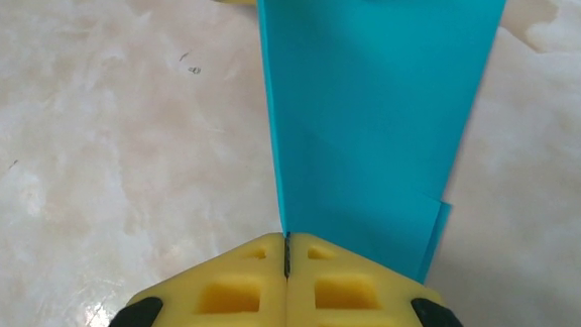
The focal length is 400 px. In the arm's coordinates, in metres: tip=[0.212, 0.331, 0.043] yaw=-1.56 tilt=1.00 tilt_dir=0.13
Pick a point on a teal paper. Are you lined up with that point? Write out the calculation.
Teal paper: pixel (374, 70)
Where the gripper would land if it went straight down: (308, 275)
Error right in the picture ≈ 0.028 m
Error up in the picture ≈ 0.063 m
Picture right, in the arm's axes = (cos(yaw), sin(yaw)) = (cos(-1.56), sin(-1.56)) = (0.011, -1.000)
Picture up, in the arm's axes = (-sin(yaw), cos(yaw)) = (1.000, 0.011)
Move = error right * picture right + error up * picture up = 0.028 * (0.011, -1.000) + 0.063 * (1.000, 0.011) = (0.063, -0.027) m
Target = tip + move = (0.212, 0.331) + (0.063, -0.027) = (0.275, 0.304) m
Length of the move = sqrt(0.063^2 + (-0.027)^2) = 0.069 m
Lined up (within 0.02 m)? 0.069 >= 0.02, so no
